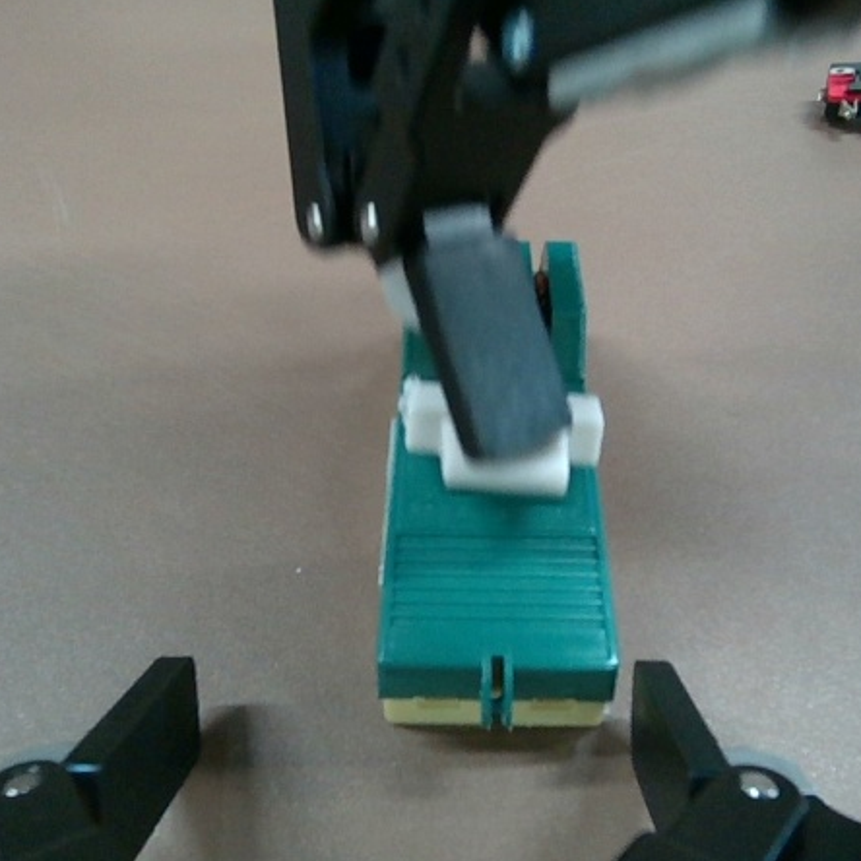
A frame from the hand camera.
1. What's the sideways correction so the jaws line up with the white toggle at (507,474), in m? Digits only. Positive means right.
0.019
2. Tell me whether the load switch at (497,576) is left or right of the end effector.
right
